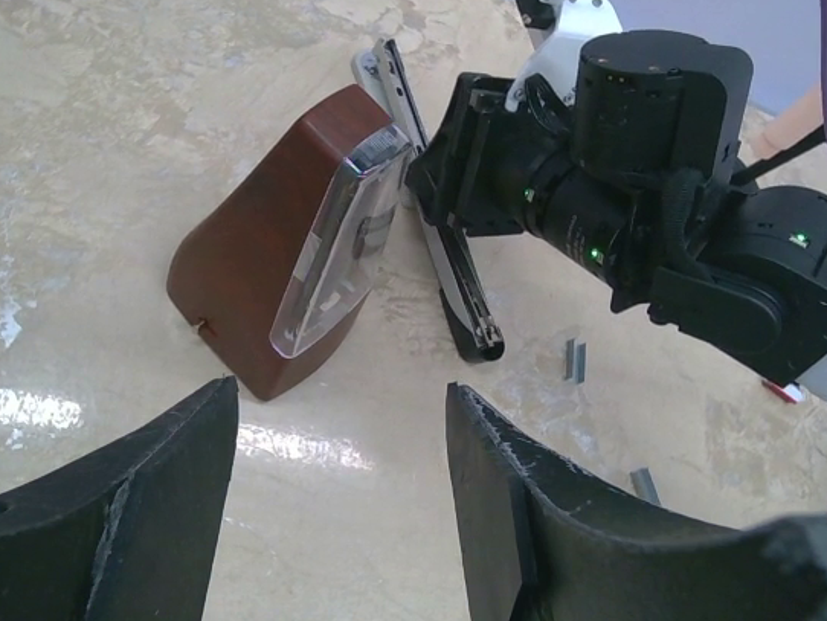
Looking at the image, how far left or right of the fingertips is the stapler at (455,269)?
Should be 7.1 cm right.
How much approach distance remains between the fingertips and the stapler at (455,269)?
It's 23.5 cm.
